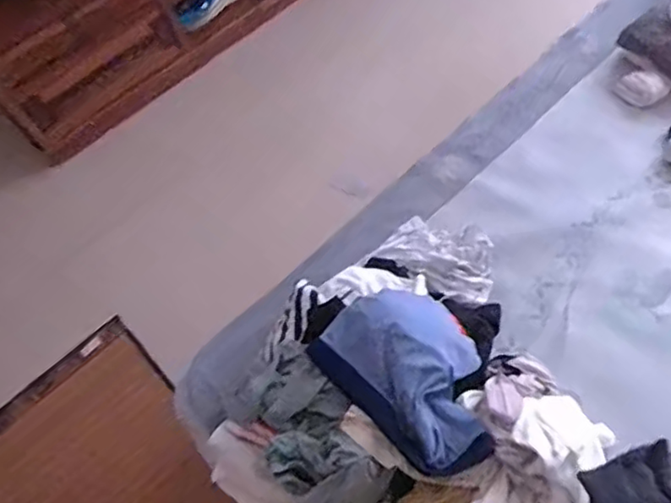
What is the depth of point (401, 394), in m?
0.806
